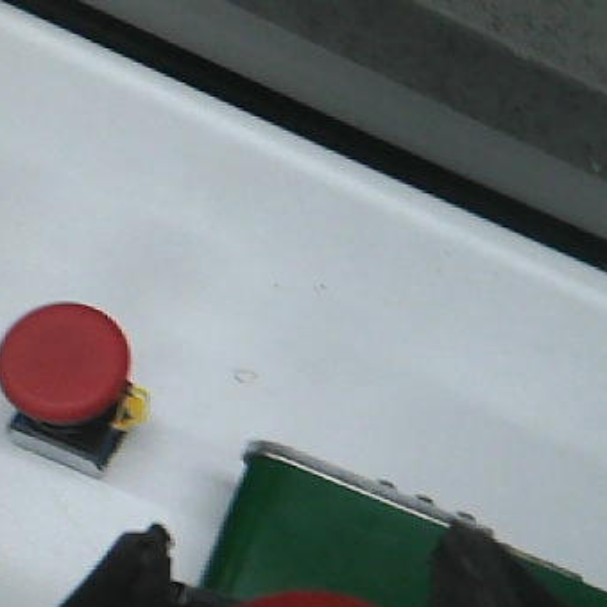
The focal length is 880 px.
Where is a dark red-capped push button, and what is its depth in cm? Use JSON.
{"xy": [65, 357], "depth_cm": 26.0}
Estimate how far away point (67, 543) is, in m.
0.316
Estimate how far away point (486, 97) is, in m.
0.336
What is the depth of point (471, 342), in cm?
37.9
